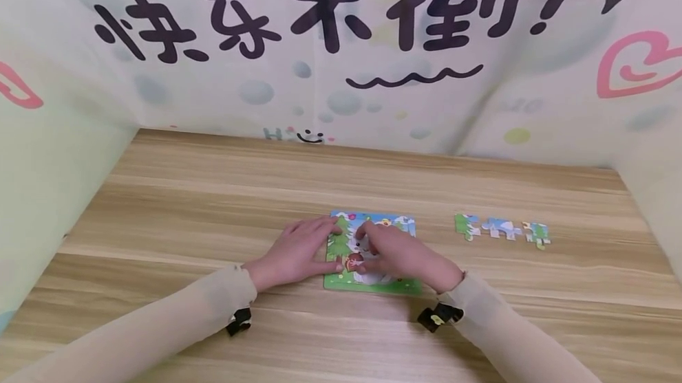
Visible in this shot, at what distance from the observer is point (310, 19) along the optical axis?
427mm

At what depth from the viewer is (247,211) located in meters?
0.57

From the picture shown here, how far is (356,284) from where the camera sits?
0.52 metres

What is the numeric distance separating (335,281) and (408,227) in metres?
0.16

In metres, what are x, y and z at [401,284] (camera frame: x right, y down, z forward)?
(0.094, 0.160, 0.524)

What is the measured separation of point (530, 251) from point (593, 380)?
9.48 inches

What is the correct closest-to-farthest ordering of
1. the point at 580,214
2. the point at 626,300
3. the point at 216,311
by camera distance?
the point at 216,311 < the point at 626,300 < the point at 580,214

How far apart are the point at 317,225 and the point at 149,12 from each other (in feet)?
1.32

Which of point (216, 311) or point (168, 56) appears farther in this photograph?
point (168, 56)

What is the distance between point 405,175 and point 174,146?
0.47 meters

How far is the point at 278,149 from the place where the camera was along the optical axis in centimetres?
67.2

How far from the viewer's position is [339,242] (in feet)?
1.83

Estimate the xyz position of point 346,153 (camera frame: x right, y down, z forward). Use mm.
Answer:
(12, -88, 683)

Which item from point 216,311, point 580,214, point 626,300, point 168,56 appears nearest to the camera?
point 216,311

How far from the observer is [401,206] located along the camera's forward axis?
1.991ft

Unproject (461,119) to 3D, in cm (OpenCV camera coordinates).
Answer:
(22.1, -14.8, 60.3)

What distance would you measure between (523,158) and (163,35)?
707 mm

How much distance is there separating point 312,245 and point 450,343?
249mm

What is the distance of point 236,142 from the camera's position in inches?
26.79

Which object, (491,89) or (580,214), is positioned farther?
(580,214)

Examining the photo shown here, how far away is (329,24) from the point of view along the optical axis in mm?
429

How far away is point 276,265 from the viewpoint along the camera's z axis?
451 millimetres

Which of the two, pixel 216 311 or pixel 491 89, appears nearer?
pixel 216 311
